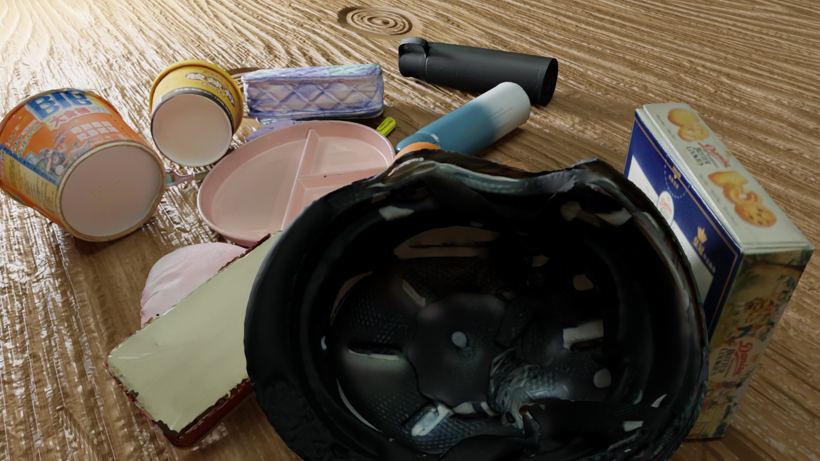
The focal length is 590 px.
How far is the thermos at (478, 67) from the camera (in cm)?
89.1
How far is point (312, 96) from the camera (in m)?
0.798
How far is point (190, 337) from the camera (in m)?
0.416
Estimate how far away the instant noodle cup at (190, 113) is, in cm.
74.2
